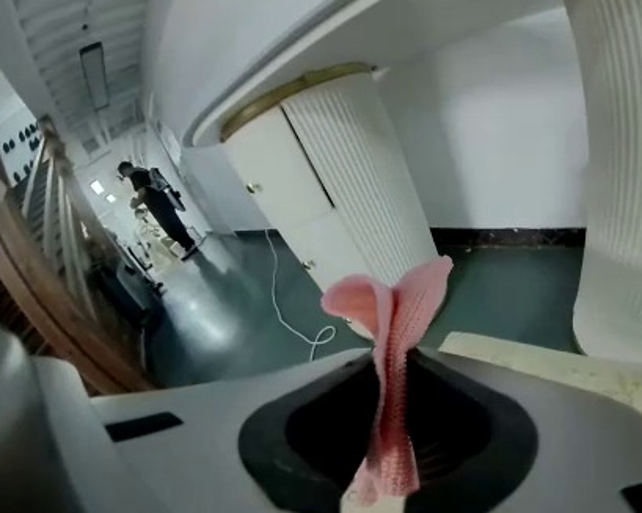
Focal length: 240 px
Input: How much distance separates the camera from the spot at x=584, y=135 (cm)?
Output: 30.7
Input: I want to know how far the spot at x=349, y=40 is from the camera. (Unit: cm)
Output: 24.5
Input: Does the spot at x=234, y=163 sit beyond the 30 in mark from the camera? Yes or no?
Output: No
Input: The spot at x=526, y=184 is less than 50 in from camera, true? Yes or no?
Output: Yes
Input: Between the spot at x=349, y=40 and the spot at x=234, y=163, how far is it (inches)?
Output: 13.6
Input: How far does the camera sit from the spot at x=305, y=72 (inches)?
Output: 13.4
